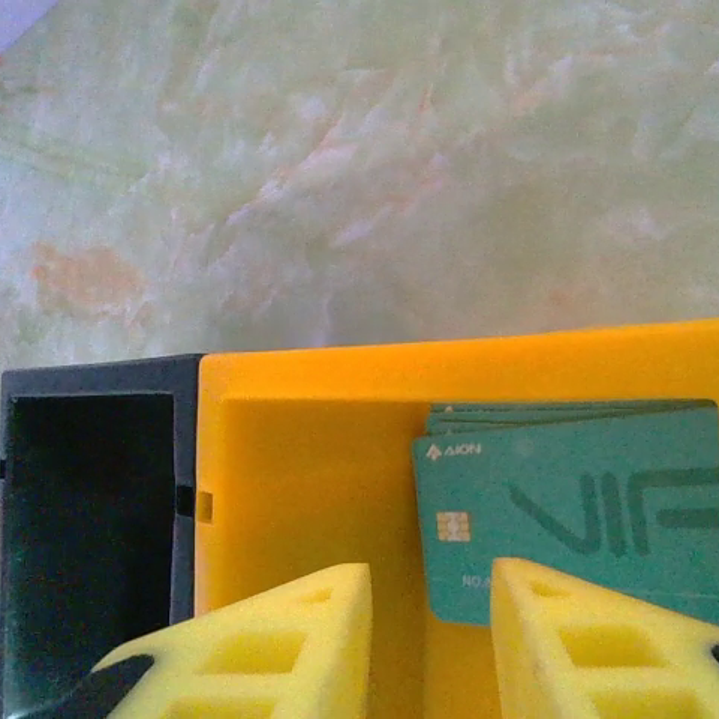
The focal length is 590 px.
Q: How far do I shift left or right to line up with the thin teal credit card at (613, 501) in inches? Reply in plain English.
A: It comes to 1.8 inches to the right.
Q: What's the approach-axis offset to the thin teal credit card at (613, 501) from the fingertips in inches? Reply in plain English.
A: 1.8 inches from the fingertips.
